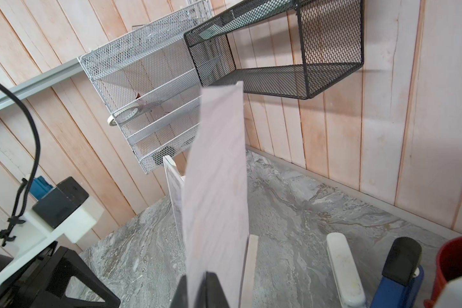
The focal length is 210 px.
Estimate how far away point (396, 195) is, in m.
0.406
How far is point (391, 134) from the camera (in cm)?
36.9
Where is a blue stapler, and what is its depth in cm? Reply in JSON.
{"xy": [387, 302], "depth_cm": 26.2}
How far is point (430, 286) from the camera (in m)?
0.291
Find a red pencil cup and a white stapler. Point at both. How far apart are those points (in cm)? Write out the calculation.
Red pencil cup: at (454, 263), depth ≈ 23.1 cm
White stapler: at (344, 274), depth ≈ 30.9 cm
Gap in the image plane ≈ 8.1 cm
Depth gap = 30.9 - 23.1 = 7.8 cm
Straight-line distance = √(gap in the image plane² + depth gap²) = √(8.1² + 7.8²) = 11.2 cm
